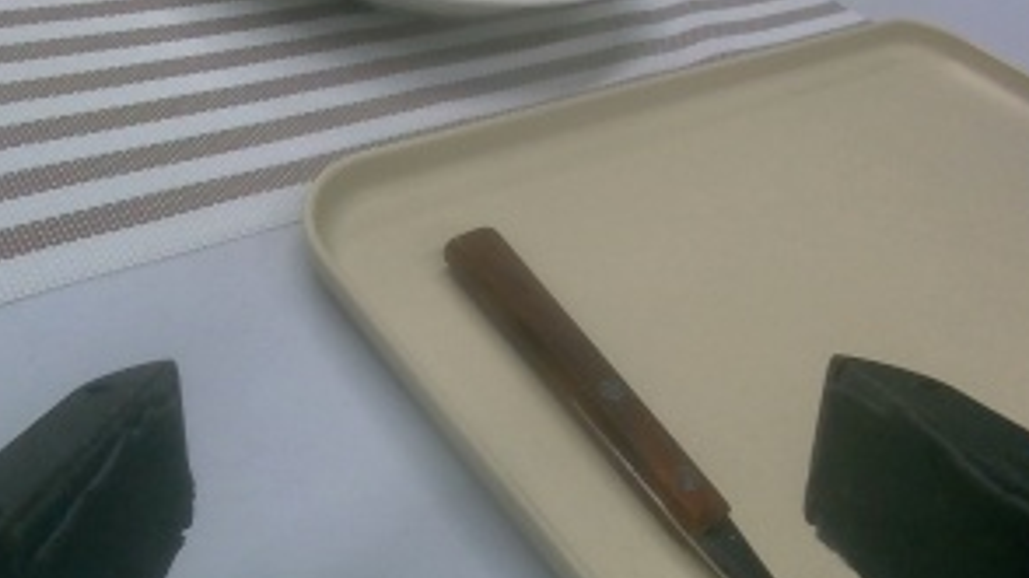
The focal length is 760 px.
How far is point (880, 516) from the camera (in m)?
0.081
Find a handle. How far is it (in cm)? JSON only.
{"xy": [519, 306], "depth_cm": 20.0}
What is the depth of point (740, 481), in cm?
18.7
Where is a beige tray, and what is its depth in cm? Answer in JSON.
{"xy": [841, 194], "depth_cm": 28.4}
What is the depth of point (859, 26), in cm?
40.4
